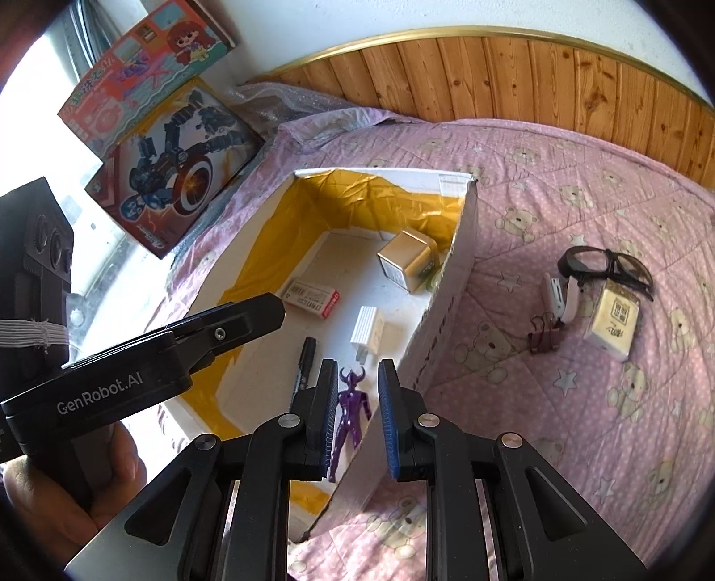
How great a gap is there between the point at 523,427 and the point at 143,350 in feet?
0.90

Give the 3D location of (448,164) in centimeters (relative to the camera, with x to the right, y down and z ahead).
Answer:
(16.5, -22.9, 42.1)

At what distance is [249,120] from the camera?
2.101ft

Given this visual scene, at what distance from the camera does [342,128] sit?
0.59 metres

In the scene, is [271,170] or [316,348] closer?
[316,348]

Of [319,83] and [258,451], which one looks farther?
[319,83]

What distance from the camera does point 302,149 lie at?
0.62 m

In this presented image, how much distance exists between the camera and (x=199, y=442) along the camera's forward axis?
0.06 m

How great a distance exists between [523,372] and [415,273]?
0.15 metres

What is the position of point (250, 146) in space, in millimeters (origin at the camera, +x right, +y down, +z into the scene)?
(-296, -426, 663)

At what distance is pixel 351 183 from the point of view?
11.82 inches

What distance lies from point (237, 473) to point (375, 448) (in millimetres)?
105

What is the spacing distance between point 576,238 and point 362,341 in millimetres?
306

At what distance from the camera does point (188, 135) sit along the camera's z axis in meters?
0.54

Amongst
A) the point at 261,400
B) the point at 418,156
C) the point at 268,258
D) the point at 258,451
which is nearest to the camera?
the point at 258,451

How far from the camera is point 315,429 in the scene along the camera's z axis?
7.5cm

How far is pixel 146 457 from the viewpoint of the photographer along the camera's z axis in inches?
12.16

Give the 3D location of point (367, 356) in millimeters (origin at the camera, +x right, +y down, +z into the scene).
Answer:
(14, 63, 286)

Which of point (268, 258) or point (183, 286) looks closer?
point (268, 258)

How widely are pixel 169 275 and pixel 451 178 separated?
58.7 cm

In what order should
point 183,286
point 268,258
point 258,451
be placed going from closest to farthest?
point 258,451, point 268,258, point 183,286

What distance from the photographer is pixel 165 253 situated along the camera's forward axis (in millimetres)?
589

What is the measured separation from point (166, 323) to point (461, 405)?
1.703 ft
